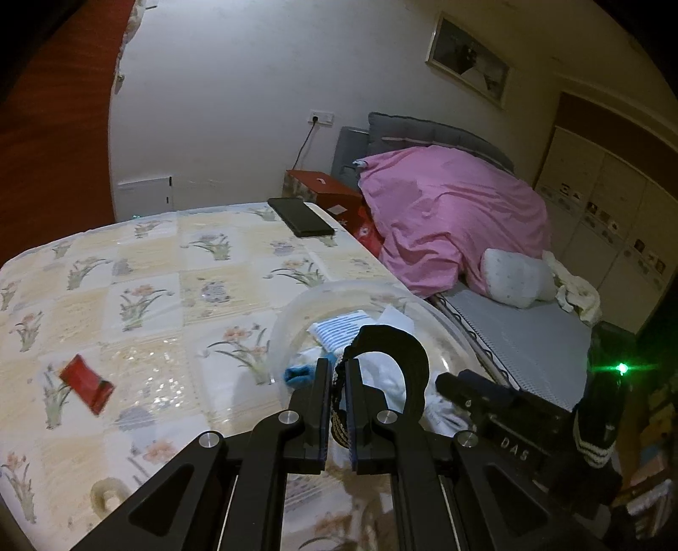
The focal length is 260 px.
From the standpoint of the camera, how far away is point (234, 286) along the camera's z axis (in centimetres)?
31.3

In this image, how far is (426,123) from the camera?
148.3 cm

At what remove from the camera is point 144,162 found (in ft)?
3.691

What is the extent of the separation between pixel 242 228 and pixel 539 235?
2.002 meters

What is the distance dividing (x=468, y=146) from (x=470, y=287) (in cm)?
138.7

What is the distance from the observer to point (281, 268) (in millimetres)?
364

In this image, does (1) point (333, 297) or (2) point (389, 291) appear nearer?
(1) point (333, 297)

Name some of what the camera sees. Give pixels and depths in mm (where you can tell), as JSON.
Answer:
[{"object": "white pillow", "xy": [515, 278], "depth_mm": 1043}, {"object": "table", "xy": [148, 276], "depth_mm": 281}, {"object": "pink quilt", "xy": [449, 212], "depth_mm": 978}, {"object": "red packet", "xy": [87, 384]}, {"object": "black phone", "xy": [301, 216], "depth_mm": 484}]

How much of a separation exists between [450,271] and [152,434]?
107.0cm

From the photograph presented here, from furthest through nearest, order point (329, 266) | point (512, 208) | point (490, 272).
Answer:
point (512, 208) > point (490, 272) > point (329, 266)

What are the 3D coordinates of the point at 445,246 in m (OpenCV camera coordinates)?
(0.421, -0.214, 0.987)

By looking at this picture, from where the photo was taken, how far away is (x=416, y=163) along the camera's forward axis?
1.315 m

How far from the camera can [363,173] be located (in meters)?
1.453

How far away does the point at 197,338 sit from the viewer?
0.242m

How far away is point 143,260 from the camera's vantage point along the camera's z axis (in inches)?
11.68

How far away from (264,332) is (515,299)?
3.983ft

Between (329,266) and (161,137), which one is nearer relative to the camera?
(329,266)

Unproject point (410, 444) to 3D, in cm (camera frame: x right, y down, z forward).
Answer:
(2.0, 4.2, 6.5)
